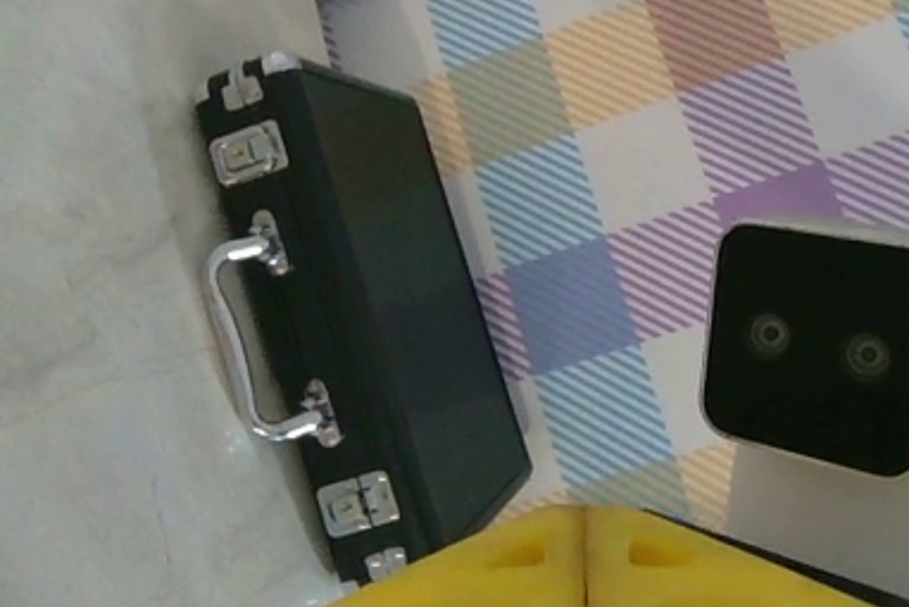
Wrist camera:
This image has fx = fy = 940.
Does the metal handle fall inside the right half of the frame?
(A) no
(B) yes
A
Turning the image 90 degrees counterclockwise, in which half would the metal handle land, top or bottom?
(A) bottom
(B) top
A
